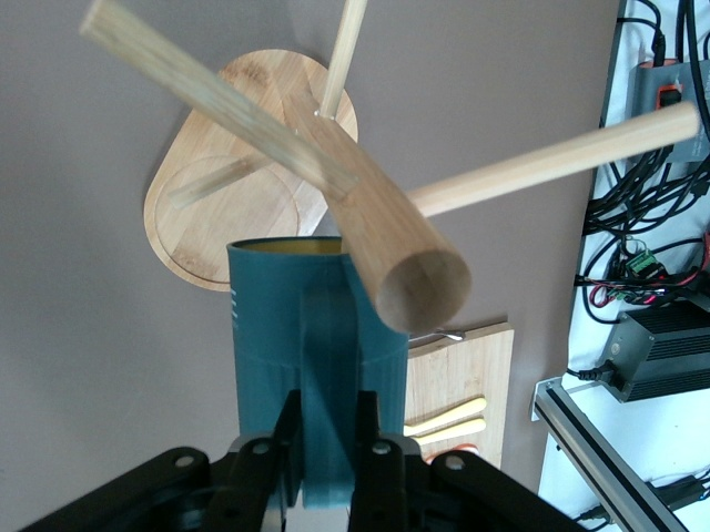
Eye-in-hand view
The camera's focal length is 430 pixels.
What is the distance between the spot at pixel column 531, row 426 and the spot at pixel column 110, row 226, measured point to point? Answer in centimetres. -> 61.2 cm.
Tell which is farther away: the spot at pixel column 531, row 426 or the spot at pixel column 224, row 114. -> The spot at pixel column 531, row 426.
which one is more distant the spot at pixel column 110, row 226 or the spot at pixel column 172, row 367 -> The spot at pixel column 172, row 367.
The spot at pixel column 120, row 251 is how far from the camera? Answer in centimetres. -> 37.1 cm.
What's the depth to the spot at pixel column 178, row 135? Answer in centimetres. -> 32.9 cm.
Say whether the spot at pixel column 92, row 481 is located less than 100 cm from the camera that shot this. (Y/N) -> Y.
